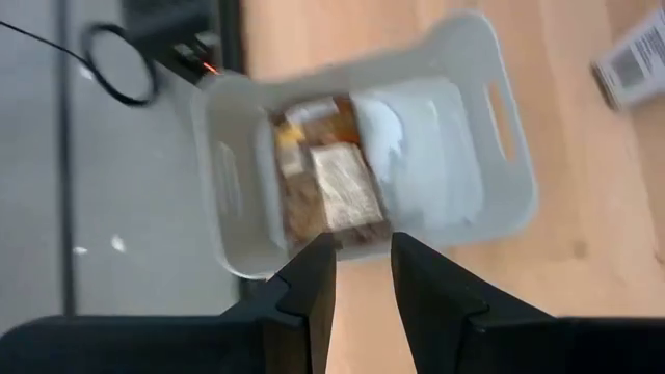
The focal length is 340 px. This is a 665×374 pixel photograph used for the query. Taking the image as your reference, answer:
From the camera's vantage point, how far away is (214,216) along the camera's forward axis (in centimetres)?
21.8

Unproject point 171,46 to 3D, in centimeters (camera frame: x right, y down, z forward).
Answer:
(-34.7, -30.6, 70.8)

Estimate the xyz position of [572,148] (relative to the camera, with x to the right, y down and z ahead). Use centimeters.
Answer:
(17.9, -3.2, 25.3)

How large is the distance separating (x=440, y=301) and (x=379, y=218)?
0.187 metres

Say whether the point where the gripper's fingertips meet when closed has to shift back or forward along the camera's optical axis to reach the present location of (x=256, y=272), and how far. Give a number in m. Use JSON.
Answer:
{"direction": "forward", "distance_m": 0.105}

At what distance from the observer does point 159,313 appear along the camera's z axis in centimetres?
121.0

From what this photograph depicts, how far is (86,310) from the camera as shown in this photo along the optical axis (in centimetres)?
126.9

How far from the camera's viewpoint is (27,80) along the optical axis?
141.7cm

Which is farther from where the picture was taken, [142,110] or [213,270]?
[142,110]

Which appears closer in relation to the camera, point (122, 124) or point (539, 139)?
point (539, 139)

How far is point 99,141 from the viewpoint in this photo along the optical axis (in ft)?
4.336

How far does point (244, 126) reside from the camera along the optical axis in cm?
27.5

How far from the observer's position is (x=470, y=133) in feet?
0.878

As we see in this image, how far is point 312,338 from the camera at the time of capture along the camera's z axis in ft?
0.199

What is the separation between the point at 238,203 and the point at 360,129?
0.114 m

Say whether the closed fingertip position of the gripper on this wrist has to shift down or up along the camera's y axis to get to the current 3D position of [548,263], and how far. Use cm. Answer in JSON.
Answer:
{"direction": "down", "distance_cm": 3.5}

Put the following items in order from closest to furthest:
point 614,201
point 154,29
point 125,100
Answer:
1. point 614,201
2. point 154,29
3. point 125,100

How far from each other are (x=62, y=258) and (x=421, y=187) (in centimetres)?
156.7

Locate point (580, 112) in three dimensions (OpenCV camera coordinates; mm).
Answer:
(187, -59, 254)

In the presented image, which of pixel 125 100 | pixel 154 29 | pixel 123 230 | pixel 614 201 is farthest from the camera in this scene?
pixel 123 230

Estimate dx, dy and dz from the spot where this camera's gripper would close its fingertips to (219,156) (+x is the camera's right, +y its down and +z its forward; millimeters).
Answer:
(-92, -43, 128)

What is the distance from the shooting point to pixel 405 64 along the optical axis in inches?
10.61

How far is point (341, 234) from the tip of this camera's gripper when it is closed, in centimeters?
14.5

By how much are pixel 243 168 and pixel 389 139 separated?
120mm

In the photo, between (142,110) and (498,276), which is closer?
(498,276)

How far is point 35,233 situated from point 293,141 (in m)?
1.608

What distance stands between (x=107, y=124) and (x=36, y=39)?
1.784 feet
